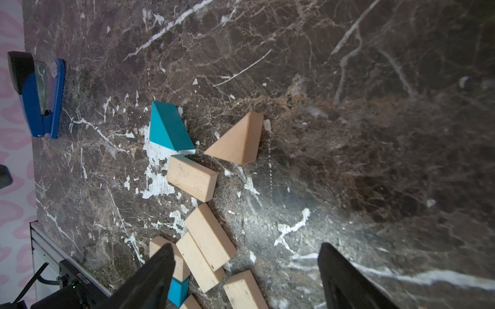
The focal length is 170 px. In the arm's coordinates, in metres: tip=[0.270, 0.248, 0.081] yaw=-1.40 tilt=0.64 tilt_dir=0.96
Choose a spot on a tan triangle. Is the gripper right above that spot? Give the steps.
Tan triangle: at (236, 147)
Going straight down, the gripper lands at: (282, 213)
Gap right in the image ≈ -0.029 m
Gap up in the image ≈ 0.055 m
Image right, in the arm's axes = (cos(yaw), sin(yaw)) = (cos(-1.40), sin(-1.40)) = (0.170, -0.985)
Image up, in the arm's axes = (-sin(yaw), cos(yaw)) = (0.985, 0.170)
Move = gap right × image right + gap up × image up = -0.029 × (0.170, -0.985) + 0.055 × (0.985, 0.170) = (0.049, 0.038) m
New position = tip + move = (0.270, 0.248) + (0.049, 0.038) = (0.319, 0.286) m
Length of the move = √(0.049² + 0.038²) = 0.062 m
Lined up (within 0.02 m)? 0.062 ≥ 0.02, so no
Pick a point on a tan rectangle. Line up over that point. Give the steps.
Tan rectangle: at (188, 175)
Going straight down, the gripper lands at: (282, 213)
Gap right in the image ≈ -0.098 m
Gap up in the image ≈ 0.027 m
Image right, in the arm's axes = (cos(yaw), sin(yaw)) = (cos(-1.40), sin(-1.40)) = (0.170, -0.985)
Image up, in the arm's axes = (-sin(yaw), cos(yaw)) = (0.985, 0.170)
Move = gap right × image right + gap up × image up = -0.098 × (0.170, -0.985) + 0.027 × (0.985, 0.170) = (0.010, 0.101) m
New position = tip + move = (0.270, 0.248) + (0.010, 0.101) = (0.280, 0.349) m
Length of the move = √(0.010² + 0.101²) = 0.101 m
Lined up already (within 0.02 m)? 0.101 ≥ 0.02, so no
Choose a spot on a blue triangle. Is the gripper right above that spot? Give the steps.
Blue triangle: at (169, 134)
Going straight down, the gripper lands at: (282, 213)
Gap right in the image ≈ -0.108 m
Gap up in the image ≈ 0.067 m
Image right, in the arm's axes = (cos(yaw), sin(yaw)) = (cos(-1.40), sin(-1.40)) = (0.170, -0.985)
Image up, in the arm's axes = (-sin(yaw), cos(yaw)) = (0.985, 0.170)
Move = gap right × image right + gap up × image up = -0.108 × (0.170, -0.985) + 0.067 × (0.985, 0.170) = (0.048, 0.118) m
New position = tip + move = (0.270, 0.248) + (0.048, 0.118) = (0.318, 0.366) m
Length of the move = √(0.048² + 0.118²) = 0.127 m
Lined up (within 0.02 m)? 0.127 ≥ 0.02, so no
